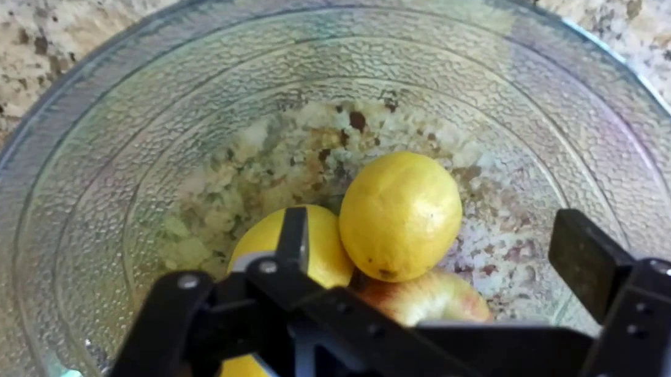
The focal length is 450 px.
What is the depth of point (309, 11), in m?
0.153
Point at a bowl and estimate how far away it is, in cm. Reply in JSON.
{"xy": [172, 102], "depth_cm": 17.8}
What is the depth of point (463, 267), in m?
0.276
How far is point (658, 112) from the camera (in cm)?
15.2
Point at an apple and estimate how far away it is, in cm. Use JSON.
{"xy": [436, 296], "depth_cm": 21.4}
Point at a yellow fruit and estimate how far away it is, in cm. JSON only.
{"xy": [401, 209], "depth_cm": 19.2}
